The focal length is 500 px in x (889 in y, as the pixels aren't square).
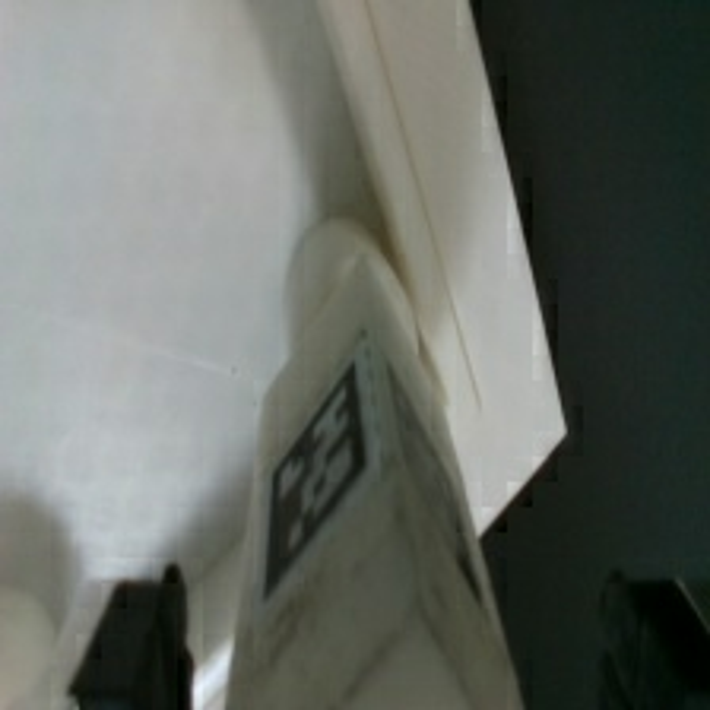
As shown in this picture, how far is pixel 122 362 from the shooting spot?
13.9 centimetres

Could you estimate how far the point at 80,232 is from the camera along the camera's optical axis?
0.427 ft

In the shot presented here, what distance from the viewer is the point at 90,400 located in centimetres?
13.9

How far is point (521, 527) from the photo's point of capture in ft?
0.592

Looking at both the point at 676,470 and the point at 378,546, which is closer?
the point at 378,546

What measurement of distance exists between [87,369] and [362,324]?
87 mm

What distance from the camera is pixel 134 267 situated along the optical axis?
0.442 feet

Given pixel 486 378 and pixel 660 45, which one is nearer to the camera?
pixel 486 378

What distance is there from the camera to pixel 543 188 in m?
0.156

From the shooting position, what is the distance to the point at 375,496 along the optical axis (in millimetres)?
67

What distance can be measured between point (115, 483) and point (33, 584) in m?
0.029

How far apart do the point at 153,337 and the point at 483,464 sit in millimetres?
93

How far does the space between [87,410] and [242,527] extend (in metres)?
0.048

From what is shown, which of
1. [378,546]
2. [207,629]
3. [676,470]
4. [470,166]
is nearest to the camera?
[378,546]

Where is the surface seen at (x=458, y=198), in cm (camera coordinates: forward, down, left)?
(12.1, -2.1, -2.4)

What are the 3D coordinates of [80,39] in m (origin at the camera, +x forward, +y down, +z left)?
(0.122, -0.042, 0.068)

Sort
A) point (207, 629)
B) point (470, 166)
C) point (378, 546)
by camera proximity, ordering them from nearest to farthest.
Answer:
point (378, 546)
point (470, 166)
point (207, 629)

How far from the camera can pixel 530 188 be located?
156mm

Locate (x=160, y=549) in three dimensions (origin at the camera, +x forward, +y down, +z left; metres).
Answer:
(0.151, 0.034, 0.060)

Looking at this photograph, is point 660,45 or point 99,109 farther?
point 660,45

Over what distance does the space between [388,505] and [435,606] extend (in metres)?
0.010

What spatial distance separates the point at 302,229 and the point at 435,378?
45 millimetres

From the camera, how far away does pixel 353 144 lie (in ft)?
0.459
